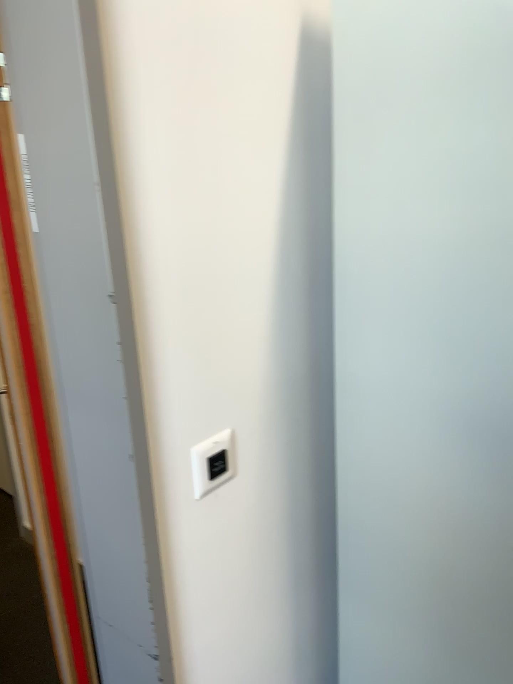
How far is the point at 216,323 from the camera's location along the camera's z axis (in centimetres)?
90

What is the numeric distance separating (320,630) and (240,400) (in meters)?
0.68

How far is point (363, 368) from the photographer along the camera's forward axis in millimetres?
1026

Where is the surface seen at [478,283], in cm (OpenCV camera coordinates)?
(33, -8, 85)

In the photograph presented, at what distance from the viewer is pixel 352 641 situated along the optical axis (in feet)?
3.96

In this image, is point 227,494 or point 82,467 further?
point 227,494

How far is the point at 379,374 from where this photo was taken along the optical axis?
1.01 meters

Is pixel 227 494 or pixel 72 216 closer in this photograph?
pixel 72 216

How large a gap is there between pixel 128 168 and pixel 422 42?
0.47 m

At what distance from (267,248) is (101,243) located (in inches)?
13.4

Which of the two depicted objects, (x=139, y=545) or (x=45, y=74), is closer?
(x=45, y=74)

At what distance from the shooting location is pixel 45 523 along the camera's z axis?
3.37 ft

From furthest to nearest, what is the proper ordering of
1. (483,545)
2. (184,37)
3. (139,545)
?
1. (483,545)
2. (139,545)
3. (184,37)

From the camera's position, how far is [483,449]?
0.90m

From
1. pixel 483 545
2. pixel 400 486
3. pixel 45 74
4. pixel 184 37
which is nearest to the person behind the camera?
pixel 45 74

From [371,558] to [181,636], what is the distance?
40 cm

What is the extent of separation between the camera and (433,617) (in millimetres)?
1041

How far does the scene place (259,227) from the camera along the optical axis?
943mm

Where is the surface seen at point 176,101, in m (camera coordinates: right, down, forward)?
(-0.11, -0.32, 0.78)

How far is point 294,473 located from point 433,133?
66cm

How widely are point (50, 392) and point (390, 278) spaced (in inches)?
22.9

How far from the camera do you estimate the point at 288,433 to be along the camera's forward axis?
109 centimetres

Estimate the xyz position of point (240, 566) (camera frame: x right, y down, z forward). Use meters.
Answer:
(-0.03, 0.42, 1.03)
